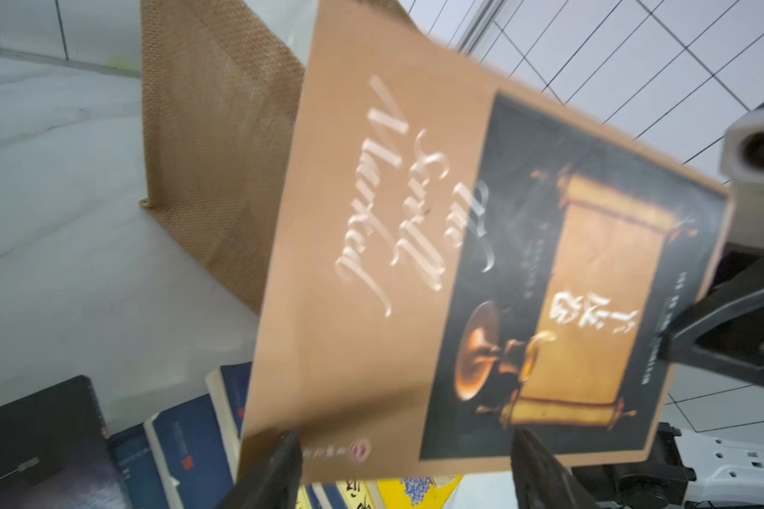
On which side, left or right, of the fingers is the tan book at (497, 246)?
right

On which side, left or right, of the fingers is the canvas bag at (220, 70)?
left

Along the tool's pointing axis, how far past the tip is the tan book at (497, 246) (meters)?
0.042 meters

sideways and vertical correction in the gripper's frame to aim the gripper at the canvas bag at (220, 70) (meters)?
left 0.109 meters, then up 0.107 meters

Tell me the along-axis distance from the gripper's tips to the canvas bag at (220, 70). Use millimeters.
154 millimeters

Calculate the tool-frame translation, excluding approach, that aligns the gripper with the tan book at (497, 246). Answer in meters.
right 0.036 meters, then up 0.045 meters

